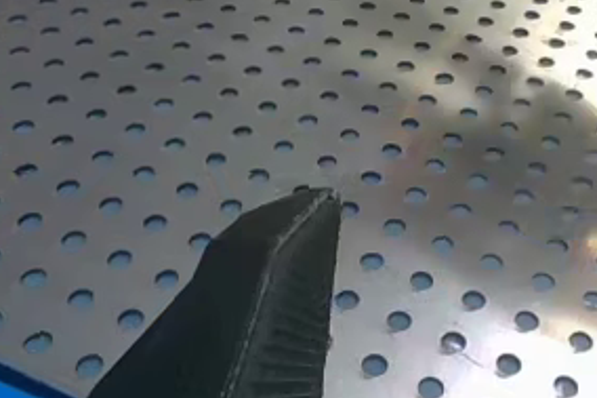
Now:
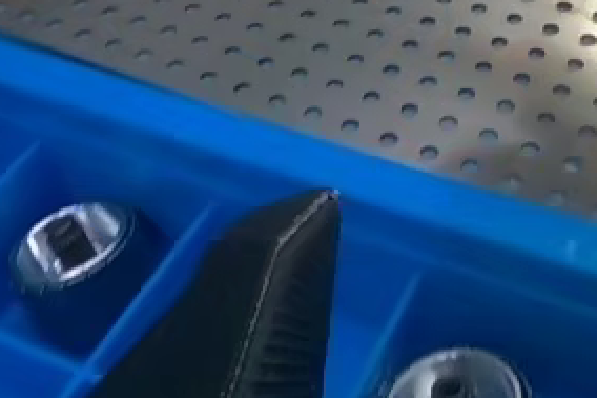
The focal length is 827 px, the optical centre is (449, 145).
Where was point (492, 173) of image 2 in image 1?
hidden
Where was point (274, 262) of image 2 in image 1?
on the gripper
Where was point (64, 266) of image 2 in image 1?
out of view
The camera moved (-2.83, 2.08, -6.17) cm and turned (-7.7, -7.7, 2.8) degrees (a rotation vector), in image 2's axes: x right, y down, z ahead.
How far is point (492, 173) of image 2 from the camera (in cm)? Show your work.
Match in image 1: hidden, so can't triangulate
Depth ≈ 26.7 cm
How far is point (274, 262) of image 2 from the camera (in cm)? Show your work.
Match in image 1: it moves with the camera, so can't triangulate
Depth ≈ 8.1 cm
